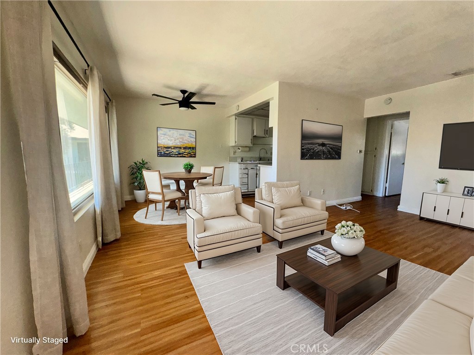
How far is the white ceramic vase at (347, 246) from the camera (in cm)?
175.4
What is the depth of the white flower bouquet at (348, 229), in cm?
177.1
